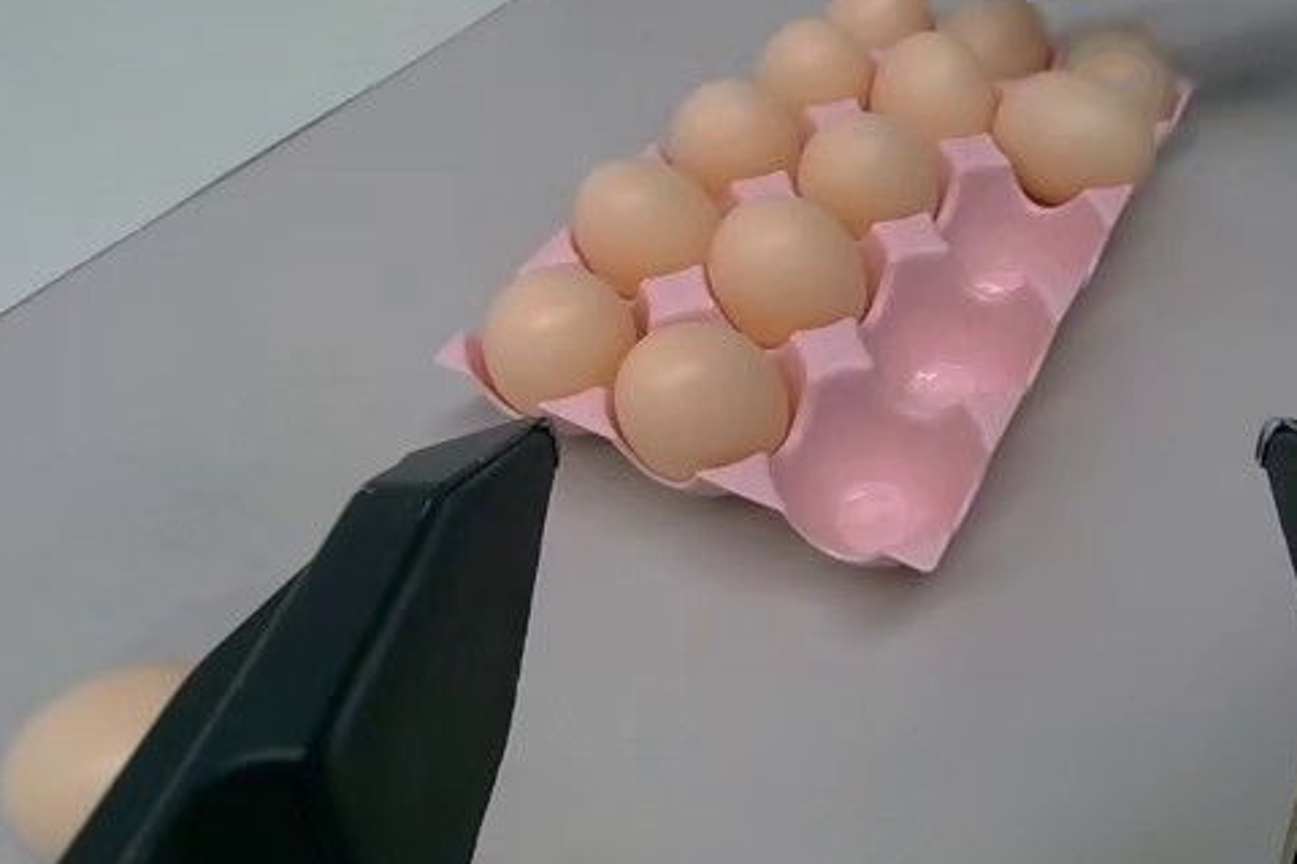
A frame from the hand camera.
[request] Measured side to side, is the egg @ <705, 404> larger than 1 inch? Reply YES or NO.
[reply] YES
